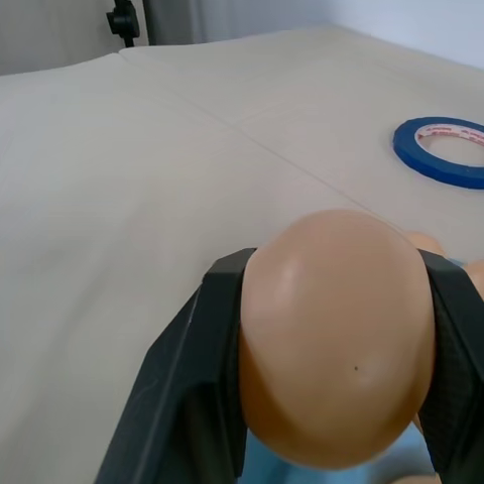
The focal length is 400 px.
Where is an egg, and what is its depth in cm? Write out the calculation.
Position in the image: (337, 333)
Edges: (239, 339), (434, 339)
Span in pixels = 434 − 239 = 195 px
Real span ≈ 3.2 cm
Distance = focal length × real span ÷ span in pixels = 400 × 3.2 ÷ 195 = 6.6 cm
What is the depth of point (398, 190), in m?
0.311
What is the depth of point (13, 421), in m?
0.155
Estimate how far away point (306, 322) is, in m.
0.063
